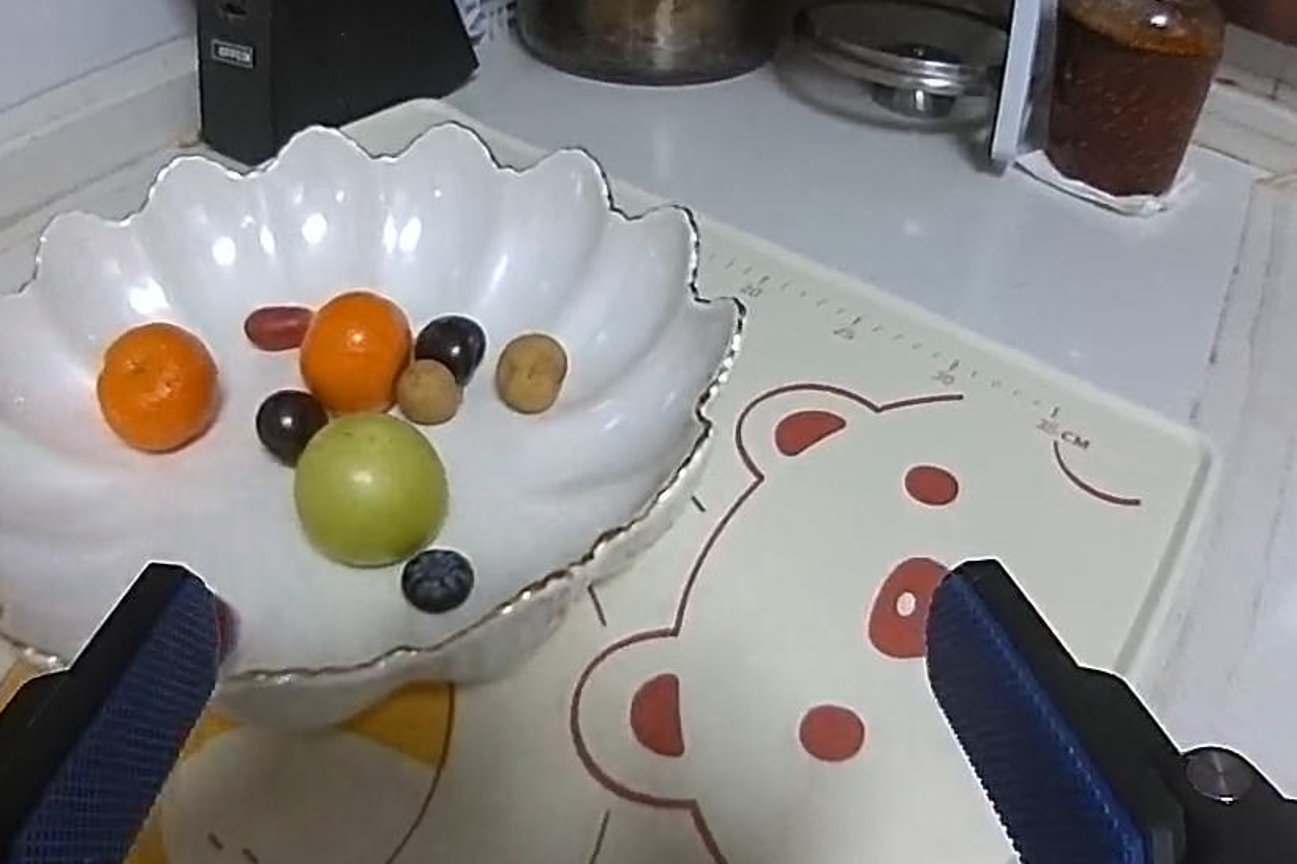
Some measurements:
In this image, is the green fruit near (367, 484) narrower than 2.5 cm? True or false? False
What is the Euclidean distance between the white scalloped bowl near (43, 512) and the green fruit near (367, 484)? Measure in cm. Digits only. 12.8
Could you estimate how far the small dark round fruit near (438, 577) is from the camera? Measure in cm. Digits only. 28.2
